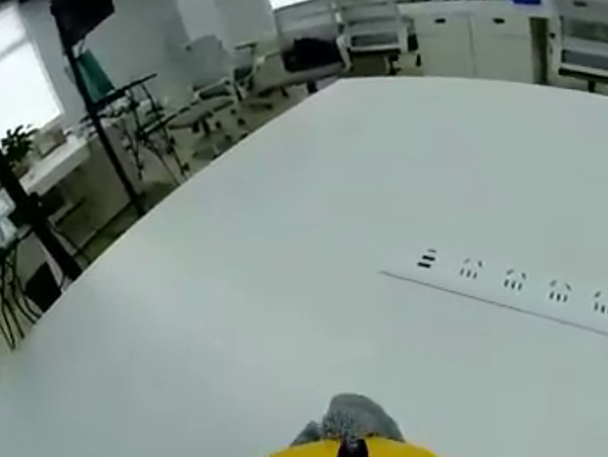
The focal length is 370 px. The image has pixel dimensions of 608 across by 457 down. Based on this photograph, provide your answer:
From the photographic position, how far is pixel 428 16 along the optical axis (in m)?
2.17

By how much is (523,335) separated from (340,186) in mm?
311

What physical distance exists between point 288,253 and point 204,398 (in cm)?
18.5

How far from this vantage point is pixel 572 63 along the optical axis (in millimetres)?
1667

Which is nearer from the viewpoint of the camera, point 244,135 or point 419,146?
point 419,146

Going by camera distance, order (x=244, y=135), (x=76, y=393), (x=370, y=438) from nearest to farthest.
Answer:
(x=370, y=438) → (x=76, y=393) → (x=244, y=135)

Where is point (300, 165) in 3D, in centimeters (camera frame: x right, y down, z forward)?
(-0.6, -10.0, 58.4)

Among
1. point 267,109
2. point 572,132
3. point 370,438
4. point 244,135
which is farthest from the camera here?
point 267,109

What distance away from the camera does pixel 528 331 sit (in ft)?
0.80

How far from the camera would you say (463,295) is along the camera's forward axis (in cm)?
29.5

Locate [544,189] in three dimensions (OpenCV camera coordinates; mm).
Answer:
(279, -54, 372)

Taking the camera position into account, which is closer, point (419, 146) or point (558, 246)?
point (558, 246)

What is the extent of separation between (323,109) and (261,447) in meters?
0.70

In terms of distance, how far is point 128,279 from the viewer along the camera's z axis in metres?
0.47

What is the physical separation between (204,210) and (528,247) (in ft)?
1.46

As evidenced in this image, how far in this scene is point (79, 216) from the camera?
2.94 meters

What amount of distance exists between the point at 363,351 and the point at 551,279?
0.591 ft

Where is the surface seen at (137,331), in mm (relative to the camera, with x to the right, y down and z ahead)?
(-192, 111, 381)

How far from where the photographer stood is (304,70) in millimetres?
2385

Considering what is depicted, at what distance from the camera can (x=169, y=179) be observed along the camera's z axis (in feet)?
9.98

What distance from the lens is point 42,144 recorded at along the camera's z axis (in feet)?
7.25

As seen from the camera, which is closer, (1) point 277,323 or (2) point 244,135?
(1) point 277,323

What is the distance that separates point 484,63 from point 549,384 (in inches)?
97.18
